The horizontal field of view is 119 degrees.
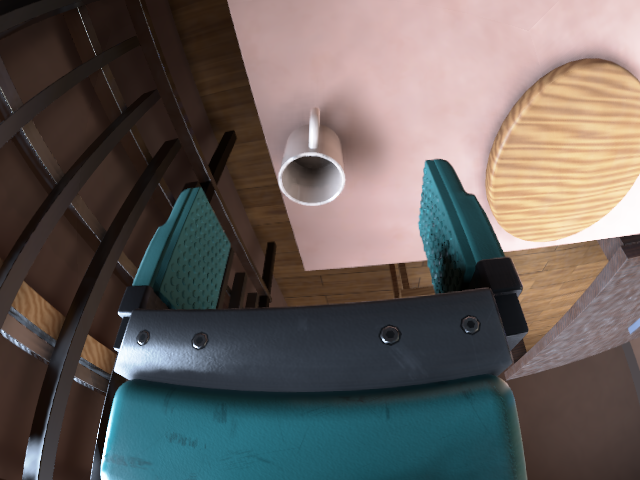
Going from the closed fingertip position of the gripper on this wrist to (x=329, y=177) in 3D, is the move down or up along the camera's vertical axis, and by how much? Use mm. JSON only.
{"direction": "up", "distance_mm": 70}

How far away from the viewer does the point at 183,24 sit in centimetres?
81.6

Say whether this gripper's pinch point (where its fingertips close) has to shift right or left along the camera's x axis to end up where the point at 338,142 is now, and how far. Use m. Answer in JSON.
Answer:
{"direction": "right", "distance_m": 0.026}

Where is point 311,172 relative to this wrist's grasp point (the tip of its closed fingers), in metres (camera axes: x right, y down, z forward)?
(-0.010, -0.081, 0.302)

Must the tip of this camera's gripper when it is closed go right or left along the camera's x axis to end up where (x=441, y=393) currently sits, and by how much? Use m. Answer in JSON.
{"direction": "right", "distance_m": 0.025}

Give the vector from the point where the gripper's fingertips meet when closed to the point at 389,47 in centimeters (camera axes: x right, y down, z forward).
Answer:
(8.4, -21.1, 17.8)

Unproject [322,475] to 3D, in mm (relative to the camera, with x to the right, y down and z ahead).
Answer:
(0, 41, 44)

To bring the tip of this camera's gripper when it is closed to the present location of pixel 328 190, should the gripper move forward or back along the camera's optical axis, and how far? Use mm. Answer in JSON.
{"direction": "forward", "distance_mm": 267}

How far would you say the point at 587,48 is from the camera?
25.6cm

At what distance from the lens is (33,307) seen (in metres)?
0.28

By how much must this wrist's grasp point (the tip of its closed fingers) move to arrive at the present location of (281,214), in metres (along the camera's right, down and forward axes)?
(-0.187, -0.111, 1.378)

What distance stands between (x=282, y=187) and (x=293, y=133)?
7.8 centimetres

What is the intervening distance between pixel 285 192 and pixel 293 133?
8.2 centimetres

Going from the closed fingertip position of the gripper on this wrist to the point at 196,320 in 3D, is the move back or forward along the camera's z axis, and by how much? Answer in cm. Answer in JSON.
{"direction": "back", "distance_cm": 6.0}

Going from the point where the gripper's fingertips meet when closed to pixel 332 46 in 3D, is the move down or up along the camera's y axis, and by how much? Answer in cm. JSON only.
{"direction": "up", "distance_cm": 21.0}

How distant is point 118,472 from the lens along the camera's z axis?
44mm

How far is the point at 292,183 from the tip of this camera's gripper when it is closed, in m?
0.28

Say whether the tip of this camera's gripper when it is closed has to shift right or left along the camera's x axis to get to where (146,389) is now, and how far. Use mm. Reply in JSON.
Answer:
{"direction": "left", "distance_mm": 39}

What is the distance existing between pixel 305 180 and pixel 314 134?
99 mm

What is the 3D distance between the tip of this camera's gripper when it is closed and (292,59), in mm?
279
